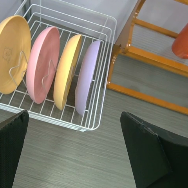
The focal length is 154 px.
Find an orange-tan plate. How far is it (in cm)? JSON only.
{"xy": [6, 53], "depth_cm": 38.6}
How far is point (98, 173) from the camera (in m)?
0.41
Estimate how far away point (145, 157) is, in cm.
9.6
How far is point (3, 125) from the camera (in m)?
0.10
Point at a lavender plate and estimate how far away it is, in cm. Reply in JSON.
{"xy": [87, 76], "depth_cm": 30.6}
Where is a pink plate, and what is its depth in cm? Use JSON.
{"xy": [43, 64], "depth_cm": 41.1}
